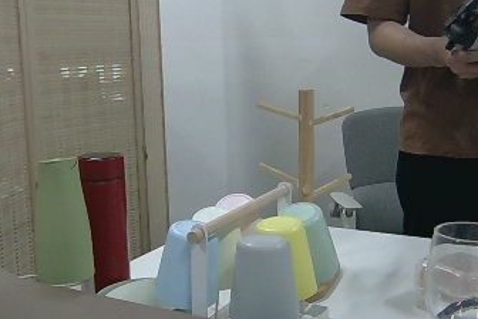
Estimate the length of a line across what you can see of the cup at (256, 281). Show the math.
True size: about 6.2 cm
Endpoints: (234, 281), (293, 281)
Apparent size = 293 - 234 = 59 px
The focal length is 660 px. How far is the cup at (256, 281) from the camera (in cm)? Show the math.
Depth = focal length * true size / apparent size = 660 * 6.2 / 59 = 69.4 cm
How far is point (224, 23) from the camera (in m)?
2.735
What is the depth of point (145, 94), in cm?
206.2
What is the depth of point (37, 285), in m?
0.747
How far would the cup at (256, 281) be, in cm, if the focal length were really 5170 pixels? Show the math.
Depth = focal length * true size / apparent size = 5170 * 6.2 / 59 = 543.3 cm
